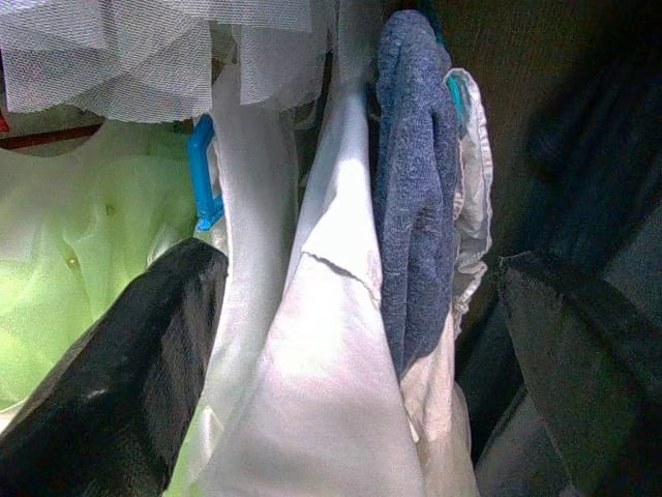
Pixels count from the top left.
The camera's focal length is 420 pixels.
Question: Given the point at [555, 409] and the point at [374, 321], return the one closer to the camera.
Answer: The point at [555, 409].

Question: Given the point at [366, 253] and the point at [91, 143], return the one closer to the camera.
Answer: The point at [366, 253].

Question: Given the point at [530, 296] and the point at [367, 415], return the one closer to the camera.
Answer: The point at [530, 296].

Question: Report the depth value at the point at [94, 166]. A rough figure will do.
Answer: 305 mm.

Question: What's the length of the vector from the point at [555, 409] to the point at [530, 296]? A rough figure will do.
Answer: 22 mm.

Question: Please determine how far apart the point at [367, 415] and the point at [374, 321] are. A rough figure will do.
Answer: 26 mm.

